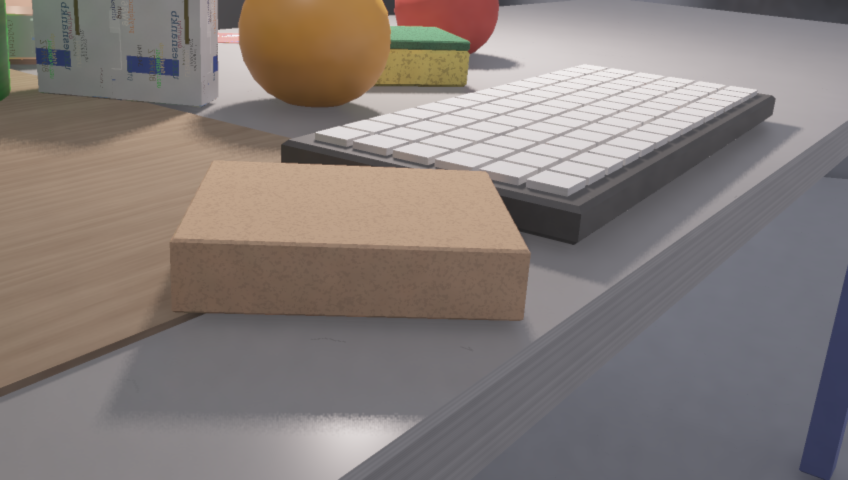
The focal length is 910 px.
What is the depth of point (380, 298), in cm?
24.1
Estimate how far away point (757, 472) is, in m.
1.398
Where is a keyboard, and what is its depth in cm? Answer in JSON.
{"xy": [555, 141], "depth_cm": 37.9}
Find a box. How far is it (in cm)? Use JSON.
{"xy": [348, 244], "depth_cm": 23.6}
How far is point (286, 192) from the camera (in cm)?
27.5
